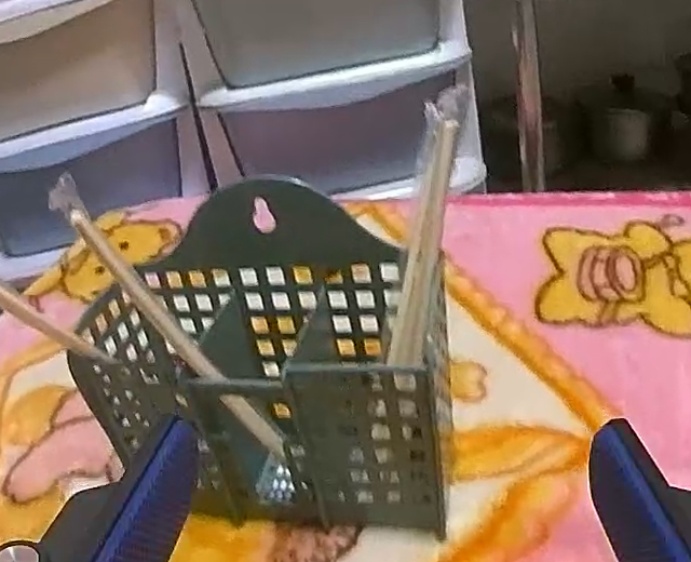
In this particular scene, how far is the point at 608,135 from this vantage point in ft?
3.39

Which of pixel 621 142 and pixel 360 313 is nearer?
pixel 360 313

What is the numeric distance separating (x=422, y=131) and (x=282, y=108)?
190 millimetres

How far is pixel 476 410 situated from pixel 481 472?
0.05 meters

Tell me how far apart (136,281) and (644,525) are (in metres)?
0.23

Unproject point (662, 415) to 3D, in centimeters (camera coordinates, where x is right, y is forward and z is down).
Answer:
(18.1, 34.5, 7.9)

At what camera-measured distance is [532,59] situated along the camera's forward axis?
730mm

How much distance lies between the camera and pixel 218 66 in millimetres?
782

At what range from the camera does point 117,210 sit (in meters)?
0.84

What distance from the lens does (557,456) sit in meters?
0.34

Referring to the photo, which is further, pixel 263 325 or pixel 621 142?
pixel 621 142

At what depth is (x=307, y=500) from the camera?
0.32m

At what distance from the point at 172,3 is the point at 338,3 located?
0.21m

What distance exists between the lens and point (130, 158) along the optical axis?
81.3 centimetres

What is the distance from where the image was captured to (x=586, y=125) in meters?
1.07

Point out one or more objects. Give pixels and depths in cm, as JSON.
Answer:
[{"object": "green basket", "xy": [292, 406], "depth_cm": 28.1}]

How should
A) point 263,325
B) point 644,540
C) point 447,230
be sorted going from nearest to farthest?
point 644,540 < point 263,325 < point 447,230

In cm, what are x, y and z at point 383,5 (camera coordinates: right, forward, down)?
(4.2, 73.2, -32.2)
